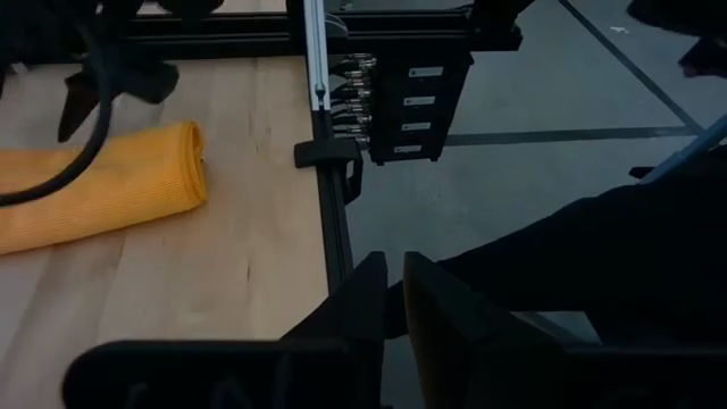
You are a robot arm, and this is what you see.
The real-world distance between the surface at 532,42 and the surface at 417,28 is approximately 2.0 m.
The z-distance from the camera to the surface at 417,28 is 0.5 m.
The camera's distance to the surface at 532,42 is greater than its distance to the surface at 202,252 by 1.8 m.
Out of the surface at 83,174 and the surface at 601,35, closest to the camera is the surface at 83,174.
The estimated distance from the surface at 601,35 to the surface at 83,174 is 2.7 m.
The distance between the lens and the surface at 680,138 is 1.7 m.
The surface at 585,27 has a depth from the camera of 2.2 m.
